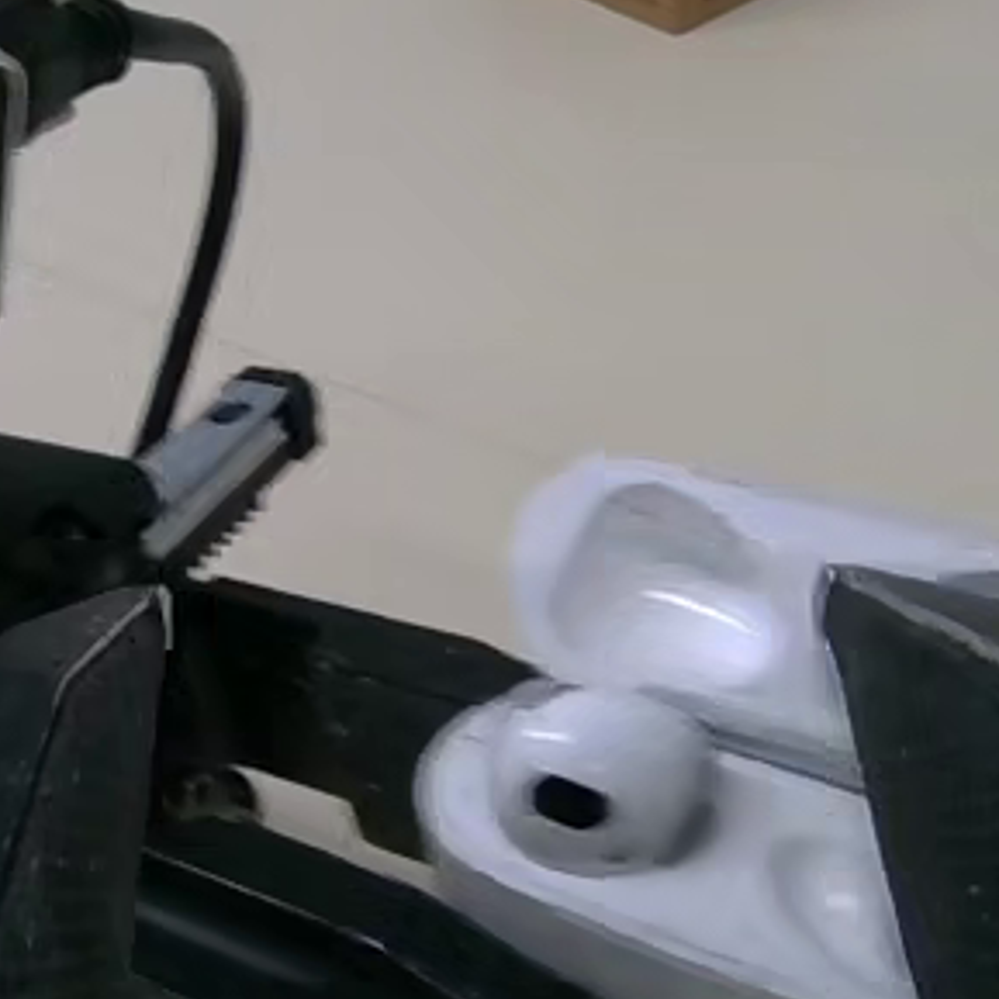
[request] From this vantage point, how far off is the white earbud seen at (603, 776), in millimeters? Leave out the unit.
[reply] 100
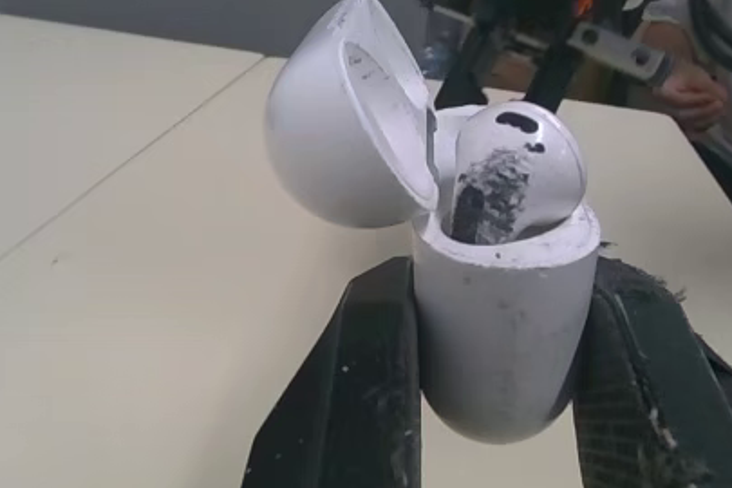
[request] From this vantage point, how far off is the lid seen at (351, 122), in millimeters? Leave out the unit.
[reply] 74
